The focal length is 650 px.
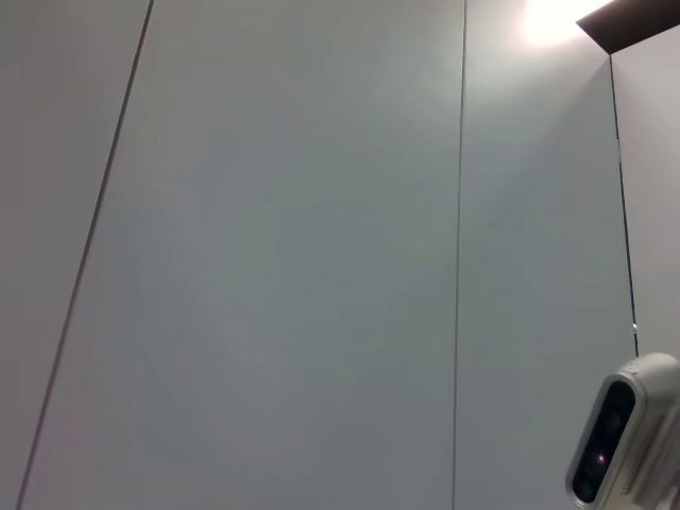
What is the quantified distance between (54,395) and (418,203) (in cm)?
40.7

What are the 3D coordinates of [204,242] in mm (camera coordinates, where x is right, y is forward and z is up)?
(-103, 520, 12)

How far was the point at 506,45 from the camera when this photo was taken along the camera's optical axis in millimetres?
873

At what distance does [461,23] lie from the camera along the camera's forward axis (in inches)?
32.20

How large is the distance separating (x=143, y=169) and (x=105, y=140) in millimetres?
34

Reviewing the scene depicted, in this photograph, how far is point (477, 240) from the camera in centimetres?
74.0

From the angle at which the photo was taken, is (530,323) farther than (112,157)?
Yes

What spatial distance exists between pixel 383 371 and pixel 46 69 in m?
0.377

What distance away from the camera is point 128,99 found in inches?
20.04

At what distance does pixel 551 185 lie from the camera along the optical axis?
2.843 ft

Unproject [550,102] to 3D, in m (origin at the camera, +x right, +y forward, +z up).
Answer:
(0.305, 0.914, 0.218)

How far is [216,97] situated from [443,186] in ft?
0.935

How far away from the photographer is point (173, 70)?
54.0 centimetres

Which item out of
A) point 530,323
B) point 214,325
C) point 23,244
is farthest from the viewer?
point 530,323

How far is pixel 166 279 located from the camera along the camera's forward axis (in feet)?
1.617

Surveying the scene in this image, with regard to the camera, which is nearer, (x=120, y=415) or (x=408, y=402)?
(x=120, y=415)

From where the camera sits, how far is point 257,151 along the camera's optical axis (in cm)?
57.3

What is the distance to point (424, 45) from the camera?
760 mm

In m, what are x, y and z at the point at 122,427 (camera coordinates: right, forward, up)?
(-0.145, 0.450, -0.117)

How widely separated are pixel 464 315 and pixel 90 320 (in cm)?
39.6

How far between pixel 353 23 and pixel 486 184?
0.243m

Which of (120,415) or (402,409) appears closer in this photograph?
(120,415)

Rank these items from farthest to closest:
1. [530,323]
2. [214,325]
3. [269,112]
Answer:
1. [530,323]
2. [269,112]
3. [214,325]
